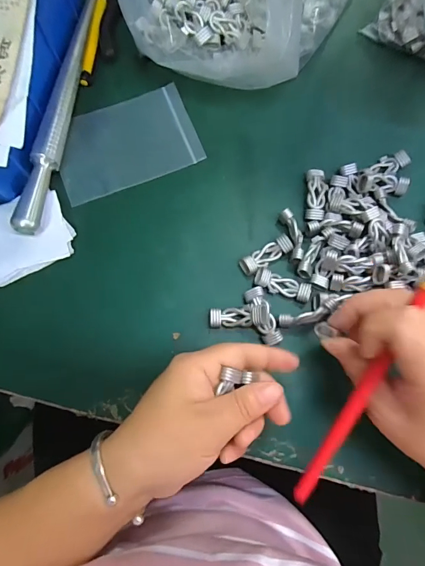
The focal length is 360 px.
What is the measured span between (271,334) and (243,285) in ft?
0.151

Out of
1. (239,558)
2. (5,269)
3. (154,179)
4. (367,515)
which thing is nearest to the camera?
(239,558)

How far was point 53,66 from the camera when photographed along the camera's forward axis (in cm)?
30.9

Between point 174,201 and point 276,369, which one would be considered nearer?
point 276,369

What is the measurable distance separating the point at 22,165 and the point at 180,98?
0.147m

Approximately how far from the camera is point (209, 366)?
0.743 feet

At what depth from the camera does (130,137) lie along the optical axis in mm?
322

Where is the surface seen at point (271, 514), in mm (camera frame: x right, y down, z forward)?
(54, 211, 326)

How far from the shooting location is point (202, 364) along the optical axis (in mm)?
224

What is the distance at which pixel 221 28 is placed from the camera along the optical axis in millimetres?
292

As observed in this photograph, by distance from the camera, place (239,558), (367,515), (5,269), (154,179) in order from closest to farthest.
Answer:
(239,558) → (5,269) → (154,179) → (367,515)

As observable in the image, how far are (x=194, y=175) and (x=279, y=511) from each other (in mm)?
314

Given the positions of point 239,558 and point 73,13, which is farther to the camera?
point 73,13

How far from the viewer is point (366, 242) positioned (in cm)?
29.4

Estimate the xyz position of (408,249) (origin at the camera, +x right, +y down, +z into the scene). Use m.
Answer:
(0.156, -0.027, 0.285)

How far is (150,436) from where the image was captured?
20.3 centimetres

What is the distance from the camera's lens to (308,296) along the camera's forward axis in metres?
0.285

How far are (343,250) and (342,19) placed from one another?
0.803 ft

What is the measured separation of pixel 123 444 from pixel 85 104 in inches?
11.28

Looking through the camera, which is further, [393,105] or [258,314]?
[393,105]

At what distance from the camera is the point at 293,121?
325 millimetres

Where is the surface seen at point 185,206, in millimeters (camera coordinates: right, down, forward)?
(-24, -66, 308)

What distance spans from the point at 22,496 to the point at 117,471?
0.071 m
